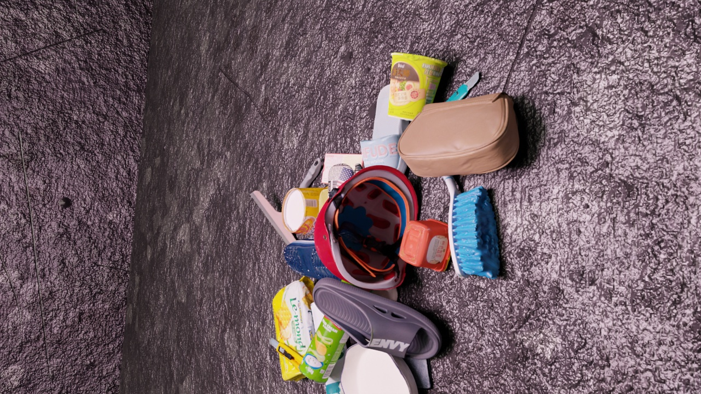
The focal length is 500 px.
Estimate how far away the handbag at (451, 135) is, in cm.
86.8
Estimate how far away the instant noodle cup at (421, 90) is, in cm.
99.2
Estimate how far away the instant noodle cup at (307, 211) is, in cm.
123.2
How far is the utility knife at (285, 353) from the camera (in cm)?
121.3
